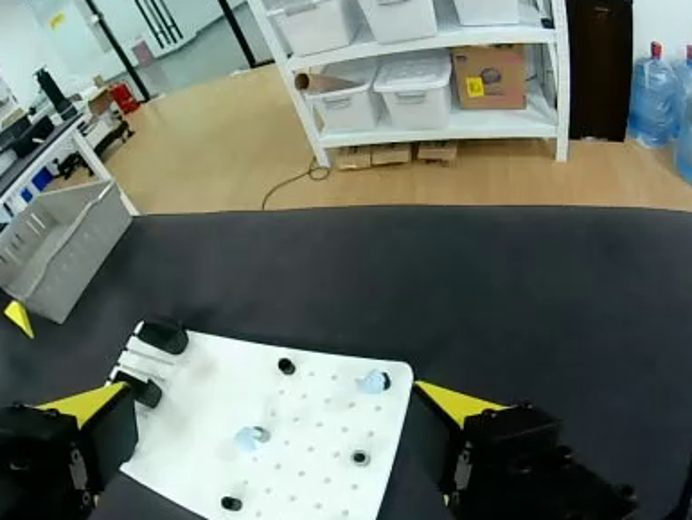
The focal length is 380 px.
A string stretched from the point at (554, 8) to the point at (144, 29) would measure 393.8 cm.
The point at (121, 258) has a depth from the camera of 48.7 cm.
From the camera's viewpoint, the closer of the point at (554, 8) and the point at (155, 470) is the point at (155, 470).
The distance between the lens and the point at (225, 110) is 277.3 cm.
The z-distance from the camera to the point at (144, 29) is 312.8 cm.
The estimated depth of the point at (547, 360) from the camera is 25.1 cm.
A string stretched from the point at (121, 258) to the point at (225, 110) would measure 265.4 cm.
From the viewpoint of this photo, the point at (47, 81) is 241.3 cm away.
